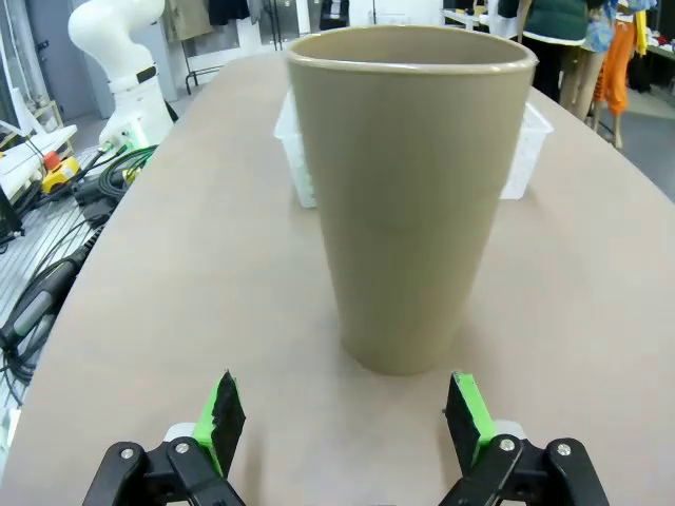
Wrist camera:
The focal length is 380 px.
Which would the camera see as farther away: pixel column 591, row 440 or pixel column 45, row 57?
(1) pixel column 45, row 57 (2) pixel column 591, row 440
1
Give me the range from the camera to pixel column 323, row 354.
(1) 21.2 centimeters (2) 44.4 centimeters (3) 93.1 centimeters
1
What distance separates pixel column 632, row 467 from the camera?
(1) 13.7 centimeters (2) 24.8 centimeters
1
